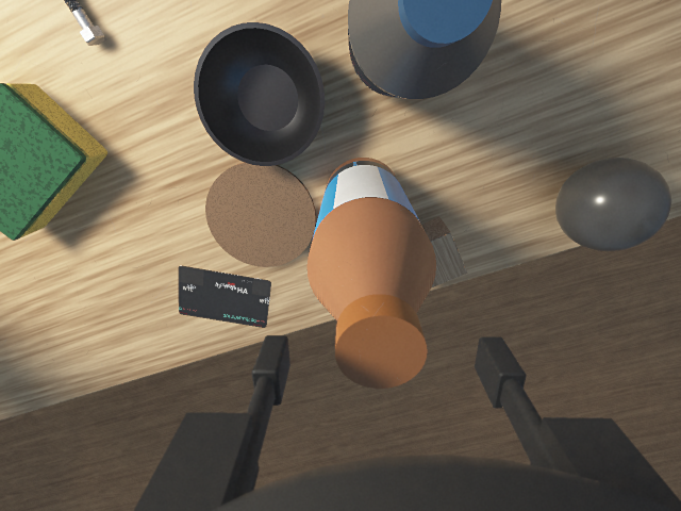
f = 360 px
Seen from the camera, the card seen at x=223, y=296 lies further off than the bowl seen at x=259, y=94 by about 7.7 cm.
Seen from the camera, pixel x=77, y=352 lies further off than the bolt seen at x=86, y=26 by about 13.2 cm.
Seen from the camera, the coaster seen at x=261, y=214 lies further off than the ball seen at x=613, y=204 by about 6.9 cm.
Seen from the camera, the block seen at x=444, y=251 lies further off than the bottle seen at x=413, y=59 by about 12.5 cm.
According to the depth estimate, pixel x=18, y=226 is 27.8 cm from the camera.
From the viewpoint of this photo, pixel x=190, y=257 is 32.2 cm away.
